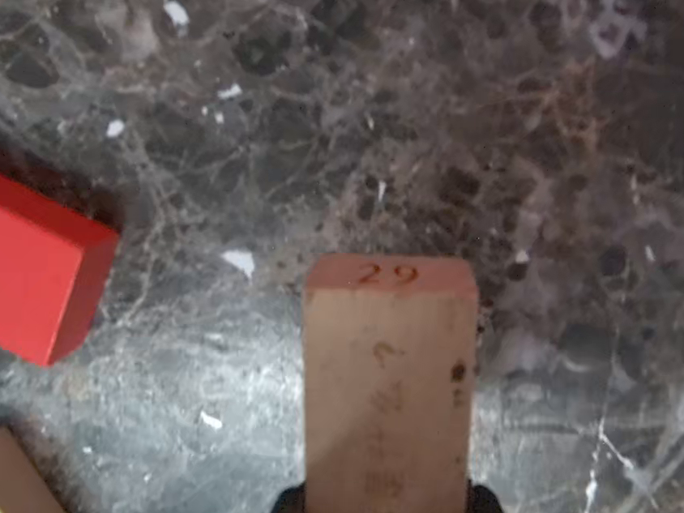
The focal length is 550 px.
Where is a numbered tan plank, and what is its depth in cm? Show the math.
Position in the image: (387, 307)
Endpoints: (306, 464), (466, 464)
Span in the image = 466 − 306 = 160 px
Real span ≈ 2.4 cm
Depth = focal length × real span / span in the image = 550 × 2.4 / 160 = 8.2 cm
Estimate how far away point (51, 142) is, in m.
0.130
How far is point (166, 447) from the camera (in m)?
0.140
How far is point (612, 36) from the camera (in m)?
0.115
